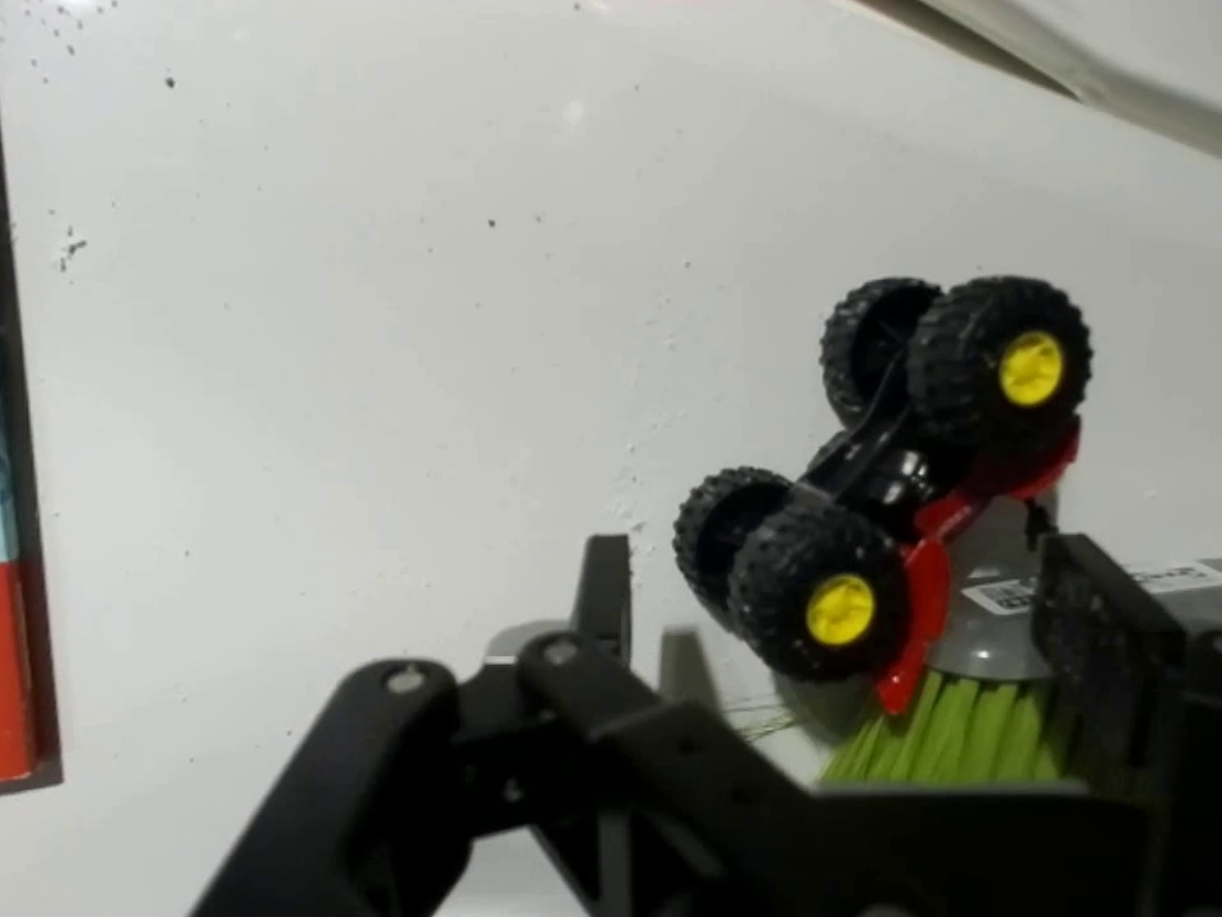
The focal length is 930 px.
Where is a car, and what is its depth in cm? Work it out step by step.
Location: (811, 555)
Endpoints: (757, 654), (1047, 284)
Size in pixels = √((1047 − 757)² + (654 − 284)²) = 470 px
Actual size ≈ 7.9 cm
Depth = focal length × actual size ÷ size in pixels = 930 × 7.9 ÷ 470 = 15.6 cm
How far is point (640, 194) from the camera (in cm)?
19.7
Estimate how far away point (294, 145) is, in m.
0.185
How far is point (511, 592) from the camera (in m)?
0.202
